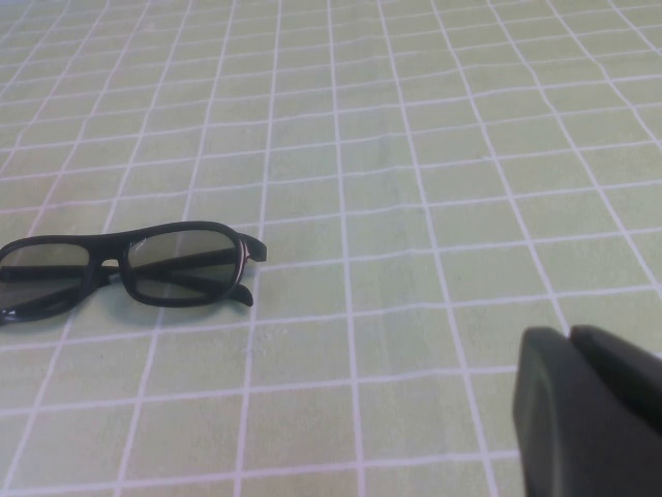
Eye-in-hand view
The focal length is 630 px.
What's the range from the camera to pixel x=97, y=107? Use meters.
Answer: ~0.514 meters
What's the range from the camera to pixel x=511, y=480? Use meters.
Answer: ~0.238 meters
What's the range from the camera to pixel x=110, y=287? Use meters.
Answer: ~0.350 meters
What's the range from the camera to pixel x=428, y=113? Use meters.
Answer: ~0.447 meters
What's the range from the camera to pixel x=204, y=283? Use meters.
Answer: ~0.332 meters
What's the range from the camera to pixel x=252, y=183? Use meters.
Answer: ~0.409 meters
